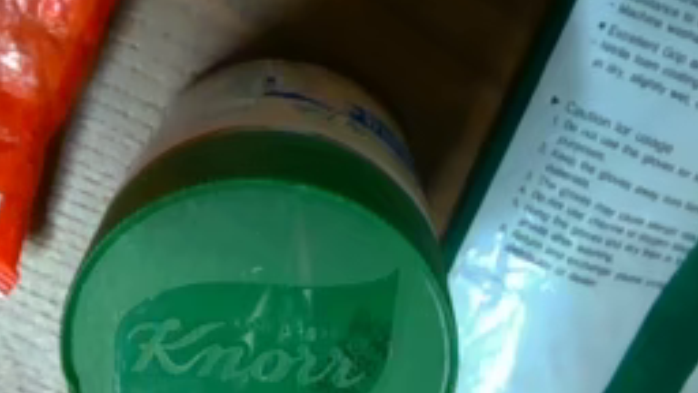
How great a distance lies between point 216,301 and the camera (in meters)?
0.14

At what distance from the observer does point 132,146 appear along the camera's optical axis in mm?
217

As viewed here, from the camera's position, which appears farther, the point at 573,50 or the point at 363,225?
the point at 573,50

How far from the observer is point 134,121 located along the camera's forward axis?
0.21 metres

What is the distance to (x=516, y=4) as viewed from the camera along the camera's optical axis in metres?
0.21

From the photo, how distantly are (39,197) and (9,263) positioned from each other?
0.02 metres

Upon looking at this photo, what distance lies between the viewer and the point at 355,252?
13.9cm

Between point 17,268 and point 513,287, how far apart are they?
122mm

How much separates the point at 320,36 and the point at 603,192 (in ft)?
0.24

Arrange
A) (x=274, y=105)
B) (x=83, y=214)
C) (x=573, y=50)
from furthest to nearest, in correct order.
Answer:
(x=83, y=214) → (x=573, y=50) → (x=274, y=105)

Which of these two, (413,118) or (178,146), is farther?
(413,118)

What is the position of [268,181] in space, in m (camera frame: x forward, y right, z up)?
(0.135, -0.012, 0.002)

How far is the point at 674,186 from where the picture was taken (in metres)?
0.21

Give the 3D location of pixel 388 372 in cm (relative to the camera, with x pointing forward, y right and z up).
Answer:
(14.5, 0.6, -2.9)

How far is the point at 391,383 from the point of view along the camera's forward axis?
0.15 m

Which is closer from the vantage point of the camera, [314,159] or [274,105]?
[314,159]

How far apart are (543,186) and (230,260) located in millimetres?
97

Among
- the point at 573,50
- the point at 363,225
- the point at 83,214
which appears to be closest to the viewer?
the point at 363,225

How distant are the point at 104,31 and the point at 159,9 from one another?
1.4 centimetres

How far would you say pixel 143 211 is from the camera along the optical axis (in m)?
0.13

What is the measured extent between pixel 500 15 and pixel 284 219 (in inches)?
3.77

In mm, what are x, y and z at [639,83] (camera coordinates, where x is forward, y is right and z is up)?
(200, 63, 25)

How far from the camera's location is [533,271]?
21.5 cm
